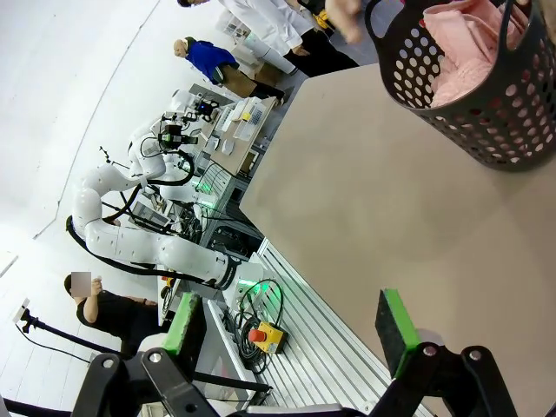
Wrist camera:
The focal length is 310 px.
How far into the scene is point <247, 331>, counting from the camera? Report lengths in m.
In this image, the depth of point <247, 331> is roughly 1.080 m.
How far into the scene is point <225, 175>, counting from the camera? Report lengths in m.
In this image, the depth of point <225, 175> is roughly 2.025 m.
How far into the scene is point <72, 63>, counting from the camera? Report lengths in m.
In this image, the depth of point <72, 63> is roughly 2.707 m.
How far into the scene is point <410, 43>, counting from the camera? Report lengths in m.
In this image, the depth of point <410, 43> is roughly 0.385 m.
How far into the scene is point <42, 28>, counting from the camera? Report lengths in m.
In this image, the depth of point <42, 28> is roughly 2.386 m.
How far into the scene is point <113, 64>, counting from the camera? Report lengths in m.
In this image, the depth of point <113, 64> is roughly 2.891 m.
